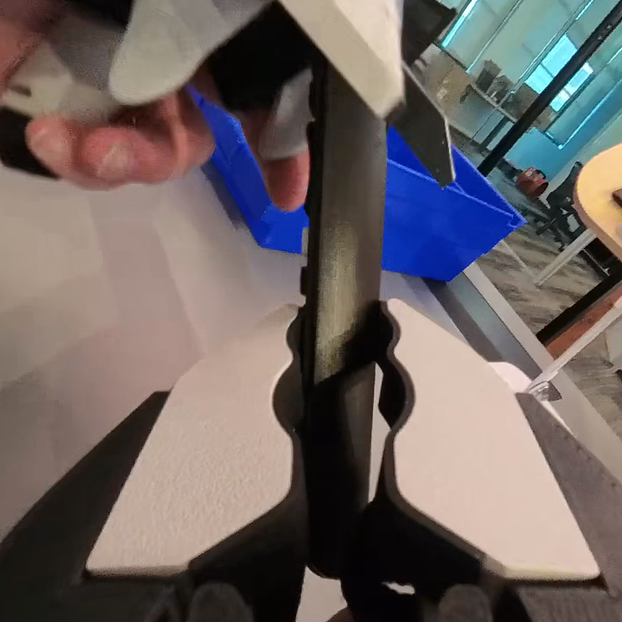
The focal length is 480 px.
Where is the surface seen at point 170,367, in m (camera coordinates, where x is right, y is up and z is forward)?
(-0.067, -0.029, 0.239)

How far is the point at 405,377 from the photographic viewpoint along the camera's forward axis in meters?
0.095

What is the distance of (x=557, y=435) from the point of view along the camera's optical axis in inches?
3.16

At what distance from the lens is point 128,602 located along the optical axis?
0.192 ft

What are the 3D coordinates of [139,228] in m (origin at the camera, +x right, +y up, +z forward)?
(-0.103, 0.048, 0.304)

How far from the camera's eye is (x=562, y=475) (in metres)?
0.073

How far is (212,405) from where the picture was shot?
3.54 inches

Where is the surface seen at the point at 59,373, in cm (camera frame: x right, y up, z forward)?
(-10.3, -2.7, 20.5)

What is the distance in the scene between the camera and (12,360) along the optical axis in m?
0.198

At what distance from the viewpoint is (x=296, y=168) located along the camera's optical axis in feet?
0.588

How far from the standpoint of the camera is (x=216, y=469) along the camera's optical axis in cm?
7.6

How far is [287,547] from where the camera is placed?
71mm

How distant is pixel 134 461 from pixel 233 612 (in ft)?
0.104
